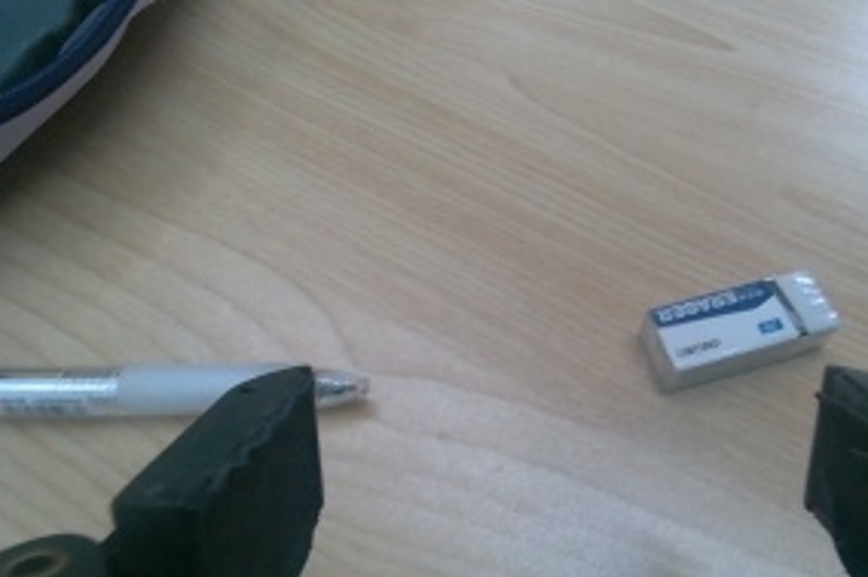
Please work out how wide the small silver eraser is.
~2.0 centimetres
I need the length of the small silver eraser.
~4.4 centimetres
